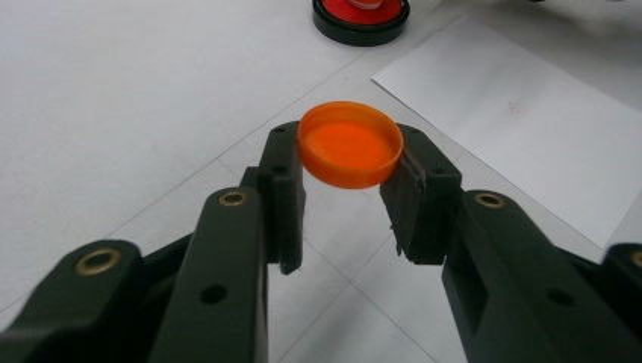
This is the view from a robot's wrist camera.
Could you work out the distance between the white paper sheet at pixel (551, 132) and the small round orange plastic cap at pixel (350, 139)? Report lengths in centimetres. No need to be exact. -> 15 centimetres
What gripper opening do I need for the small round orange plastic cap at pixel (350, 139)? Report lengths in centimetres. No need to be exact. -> 3 centimetres
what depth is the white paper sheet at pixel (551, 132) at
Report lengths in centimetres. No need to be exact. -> 19 centimetres
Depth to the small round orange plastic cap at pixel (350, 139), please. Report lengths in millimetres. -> 104 millimetres
